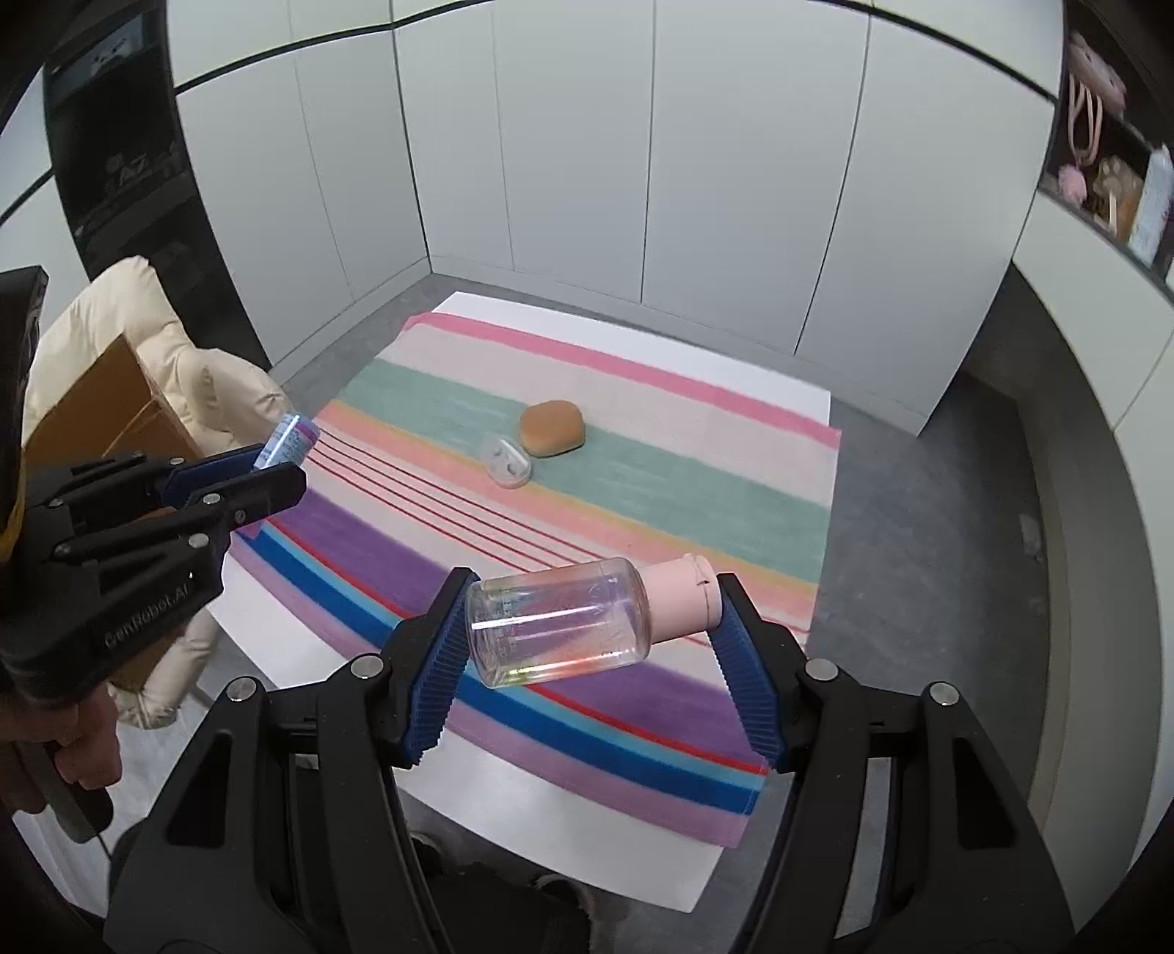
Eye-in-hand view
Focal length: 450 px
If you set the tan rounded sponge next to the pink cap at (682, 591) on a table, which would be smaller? the pink cap
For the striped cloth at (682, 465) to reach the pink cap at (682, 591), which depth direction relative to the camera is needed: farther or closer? closer
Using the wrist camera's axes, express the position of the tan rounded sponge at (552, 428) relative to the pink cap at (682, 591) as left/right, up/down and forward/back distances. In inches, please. left 2.2 in, up 2.3 in, forward 13.0 in
